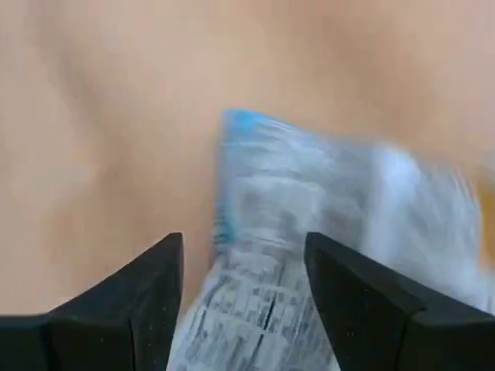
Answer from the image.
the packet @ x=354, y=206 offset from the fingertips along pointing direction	3.0 cm
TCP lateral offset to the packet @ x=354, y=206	4.6 cm to the right
